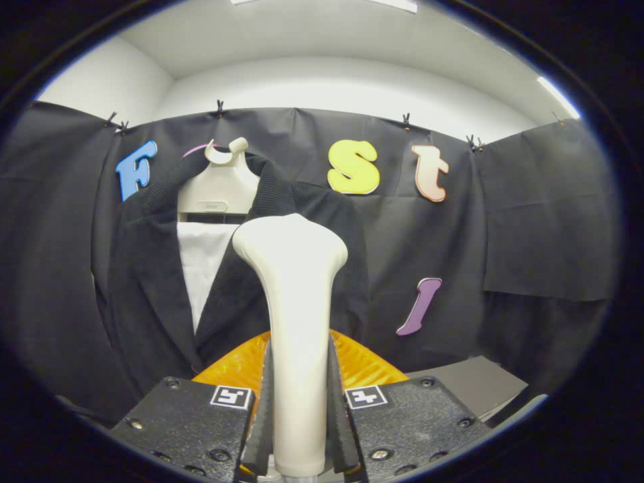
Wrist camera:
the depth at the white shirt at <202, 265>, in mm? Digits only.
231
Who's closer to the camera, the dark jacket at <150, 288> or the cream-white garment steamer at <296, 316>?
cream-white garment steamer
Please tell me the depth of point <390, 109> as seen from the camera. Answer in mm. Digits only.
754
